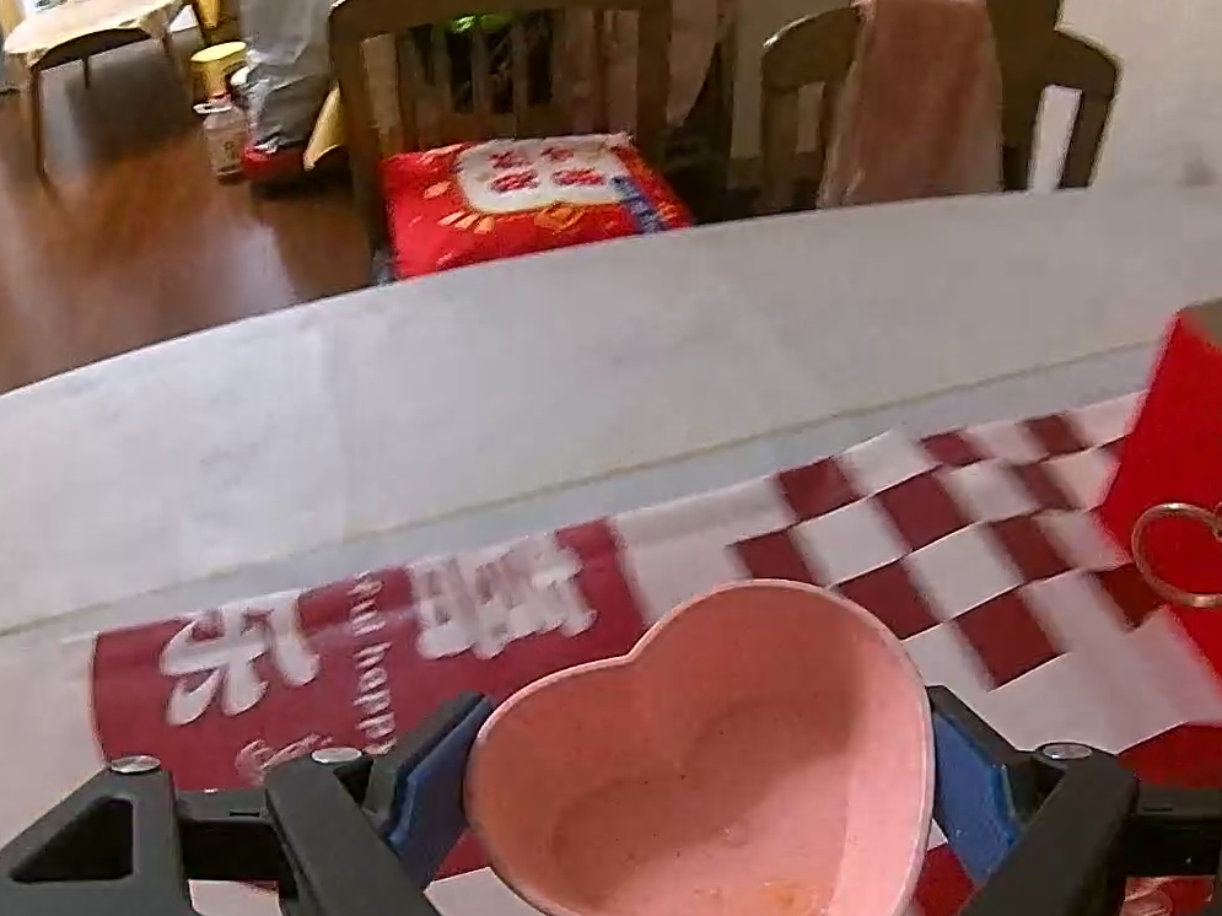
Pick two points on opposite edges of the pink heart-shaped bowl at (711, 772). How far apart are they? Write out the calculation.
Real size ≈ 6.8 cm
Edges: (466, 768), (934, 768)
Size in pixels = 934 - 466 = 468 px
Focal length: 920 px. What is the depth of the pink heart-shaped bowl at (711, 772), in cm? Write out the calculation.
Distance from the camera = focal length · real size / size in pixels = 920 · 6.8 / 468 = 13.4 cm
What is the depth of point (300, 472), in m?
0.367
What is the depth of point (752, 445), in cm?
38.9
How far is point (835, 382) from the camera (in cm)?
42.3
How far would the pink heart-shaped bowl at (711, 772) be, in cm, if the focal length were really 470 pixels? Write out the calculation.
Distance from the camera = focal length · real size / size in pixels = 470 · 6.8 / 468 = 6.8 cm
